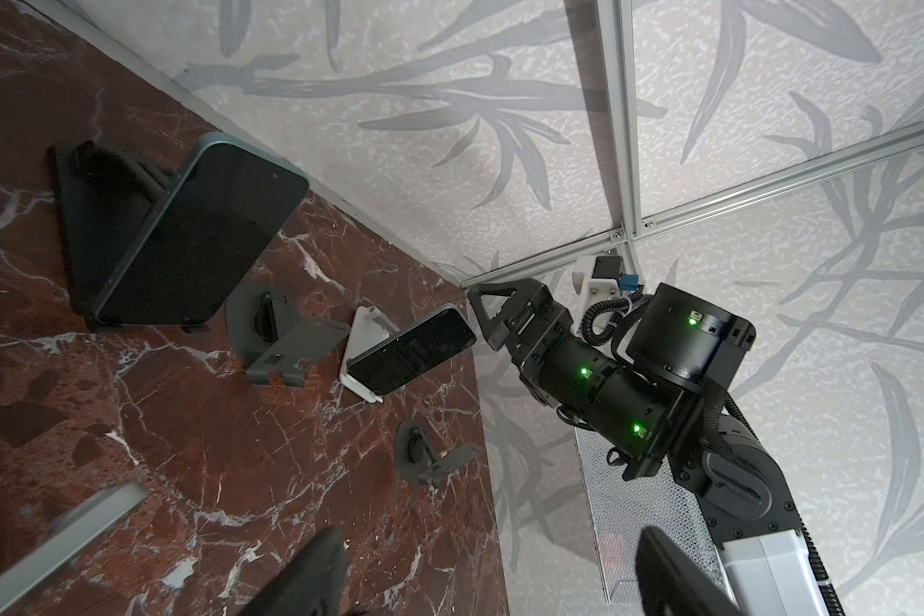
The black stand located at (x=281, y=341) stays put; to reach it, must the white stand located at (x=371, y=329) move farther from the camera or closer to it?

Closer

From the back phone located at (x=438, y=337) to the white stand located at (x=371, y=329): what is the 3D move in camera-relative left/right, up/down and forward/back?

Left by 10.0 centimetres, up by 0.8 centimetres, forward by 6.8 centimetres

The back phone is fixed in place; which horizontal direction should the black stand located at (x=281, y=341) be shifted to reach it?

Right

